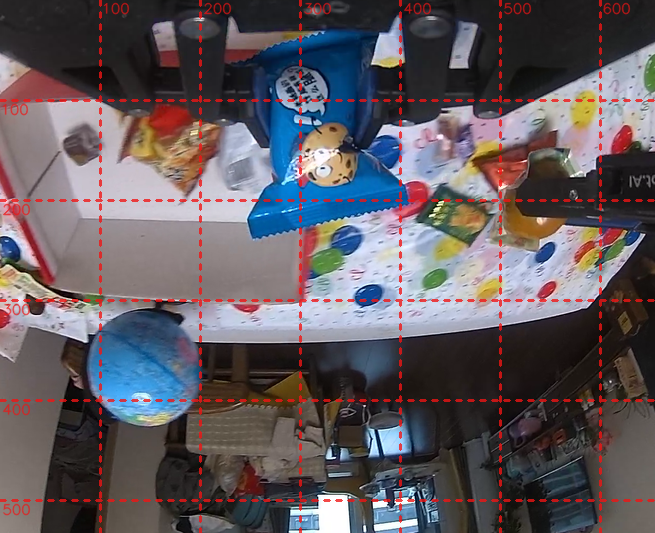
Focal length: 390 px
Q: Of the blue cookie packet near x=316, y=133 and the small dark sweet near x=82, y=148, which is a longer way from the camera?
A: the small dark sweet
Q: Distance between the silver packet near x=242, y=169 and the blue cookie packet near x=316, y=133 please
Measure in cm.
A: about 24.8 centimeters
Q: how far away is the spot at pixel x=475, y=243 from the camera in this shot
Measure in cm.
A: about 49.8 centimeters
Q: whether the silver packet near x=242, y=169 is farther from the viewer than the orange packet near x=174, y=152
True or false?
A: true
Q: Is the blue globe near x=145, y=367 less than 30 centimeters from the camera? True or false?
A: false
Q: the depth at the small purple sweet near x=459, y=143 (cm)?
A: about 36.6 centimeters
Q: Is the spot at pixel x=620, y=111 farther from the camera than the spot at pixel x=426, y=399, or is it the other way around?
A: the spot at pixel x=426, y=399
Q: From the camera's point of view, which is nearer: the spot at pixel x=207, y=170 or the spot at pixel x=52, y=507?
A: the spot at pixel x=207, y=170
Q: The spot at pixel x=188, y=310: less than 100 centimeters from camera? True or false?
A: true
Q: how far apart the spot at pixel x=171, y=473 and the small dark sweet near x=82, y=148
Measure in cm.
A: about 189.5 centimeters
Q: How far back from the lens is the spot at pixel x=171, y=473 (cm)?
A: about 169.0 centimeters
